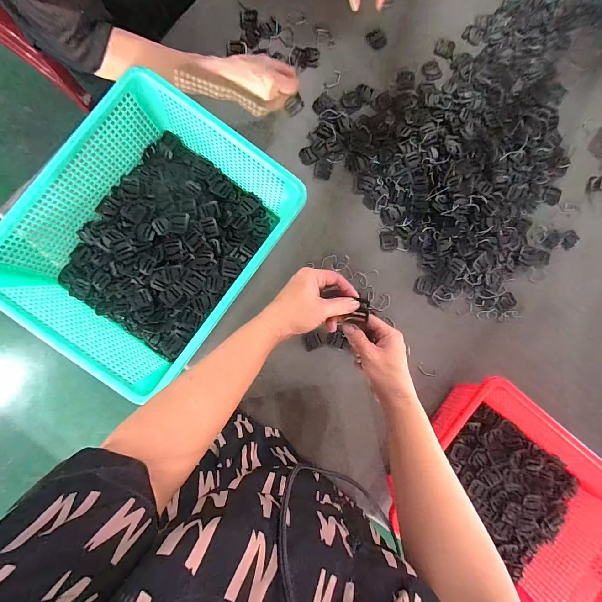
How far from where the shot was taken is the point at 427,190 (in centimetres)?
57.1

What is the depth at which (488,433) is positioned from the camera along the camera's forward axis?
564 mm

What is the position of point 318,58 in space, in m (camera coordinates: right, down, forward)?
(0.032, -0.452, 0.595)

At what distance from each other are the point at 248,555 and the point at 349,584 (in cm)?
7.8

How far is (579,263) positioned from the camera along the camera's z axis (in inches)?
23.99

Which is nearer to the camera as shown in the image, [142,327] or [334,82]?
[142,327]

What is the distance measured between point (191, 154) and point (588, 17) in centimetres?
81.0

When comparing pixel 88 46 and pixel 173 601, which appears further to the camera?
pixel 88 46

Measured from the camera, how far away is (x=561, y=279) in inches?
24.01

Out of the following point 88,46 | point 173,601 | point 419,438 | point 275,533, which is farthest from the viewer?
point 88,46

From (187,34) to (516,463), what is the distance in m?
1.066

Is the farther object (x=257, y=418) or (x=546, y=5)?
(x=546, y=5)

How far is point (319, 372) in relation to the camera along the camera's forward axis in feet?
1.885

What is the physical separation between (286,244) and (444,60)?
0.466 meters

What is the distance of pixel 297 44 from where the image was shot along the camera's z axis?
59.3 centimetres

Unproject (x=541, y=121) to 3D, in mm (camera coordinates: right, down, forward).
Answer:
(447, -335, 595)

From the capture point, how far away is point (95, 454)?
0.267 metres

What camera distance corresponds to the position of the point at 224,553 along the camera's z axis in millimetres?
180

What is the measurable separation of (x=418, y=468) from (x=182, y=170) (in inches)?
21.85

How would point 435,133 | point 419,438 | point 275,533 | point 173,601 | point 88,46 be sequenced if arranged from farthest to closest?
point 435,133
point 88,46
point 419,438
point 275,533
point 173,601

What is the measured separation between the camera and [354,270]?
1.899 ft

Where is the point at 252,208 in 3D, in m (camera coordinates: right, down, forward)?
(-0.084, -0.160, 0.553)

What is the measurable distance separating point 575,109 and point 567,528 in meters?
0.792
